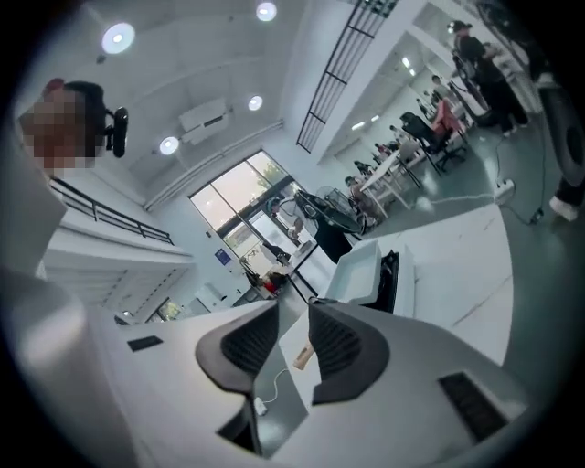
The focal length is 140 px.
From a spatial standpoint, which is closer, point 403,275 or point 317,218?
point 403,275

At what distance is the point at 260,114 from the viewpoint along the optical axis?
4.288m

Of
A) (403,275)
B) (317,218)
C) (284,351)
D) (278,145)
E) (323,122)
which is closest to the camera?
(403,275)

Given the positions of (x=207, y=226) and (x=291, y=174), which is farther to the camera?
(x=291, y=174)

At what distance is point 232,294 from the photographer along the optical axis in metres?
3.555

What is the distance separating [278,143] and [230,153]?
2.006m

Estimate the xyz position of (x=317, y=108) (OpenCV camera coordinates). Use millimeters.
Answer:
(793, -4070, 3646)

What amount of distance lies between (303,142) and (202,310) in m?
6.843

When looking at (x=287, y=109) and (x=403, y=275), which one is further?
(x=287, y=109)

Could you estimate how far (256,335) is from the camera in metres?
0.072

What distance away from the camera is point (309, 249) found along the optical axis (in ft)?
6.224

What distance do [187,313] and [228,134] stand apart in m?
5.847

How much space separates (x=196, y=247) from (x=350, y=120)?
6.194 metres

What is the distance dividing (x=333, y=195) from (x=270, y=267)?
3120 mm

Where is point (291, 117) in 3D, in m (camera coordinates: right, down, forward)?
(-0.097, -4.484, 4.539)

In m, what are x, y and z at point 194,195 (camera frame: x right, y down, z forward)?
(-3.422, -1.252, 4.095)

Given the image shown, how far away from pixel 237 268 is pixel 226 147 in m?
4.069

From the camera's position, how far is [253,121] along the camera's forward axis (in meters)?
4.342

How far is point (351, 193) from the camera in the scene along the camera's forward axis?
9.088ft

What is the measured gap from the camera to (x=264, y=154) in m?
5.151

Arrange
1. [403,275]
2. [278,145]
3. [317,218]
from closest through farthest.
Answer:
[403,275] → [317,218] → [278,145]

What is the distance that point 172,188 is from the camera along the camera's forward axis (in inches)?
135.06

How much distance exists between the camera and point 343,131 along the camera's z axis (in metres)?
4.039
